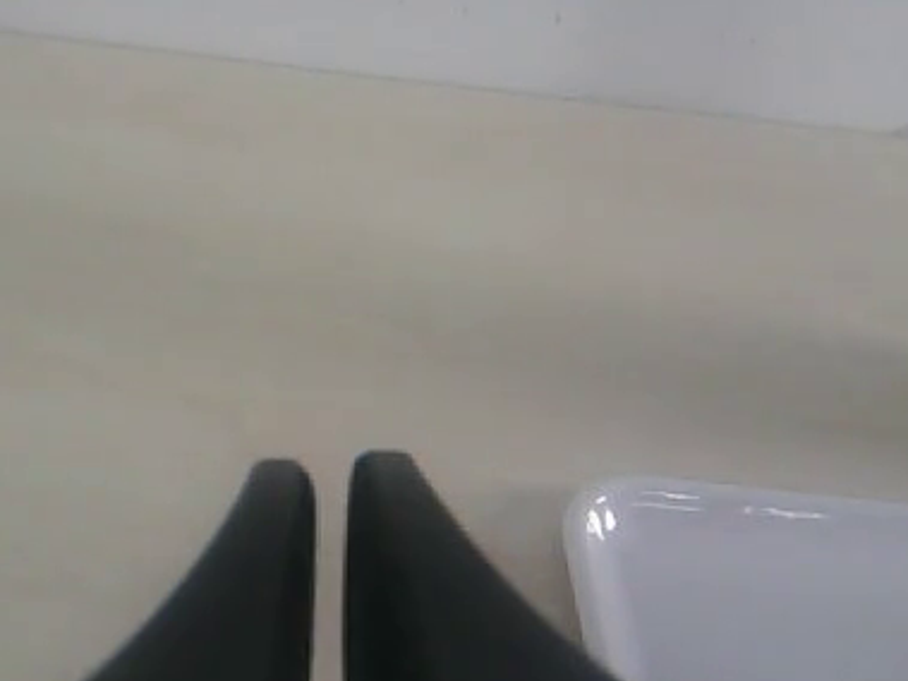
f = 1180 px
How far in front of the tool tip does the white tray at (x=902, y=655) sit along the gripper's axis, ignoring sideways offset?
About 19.4cm.

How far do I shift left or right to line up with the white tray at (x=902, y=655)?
About 17.0cm to the right, I think.

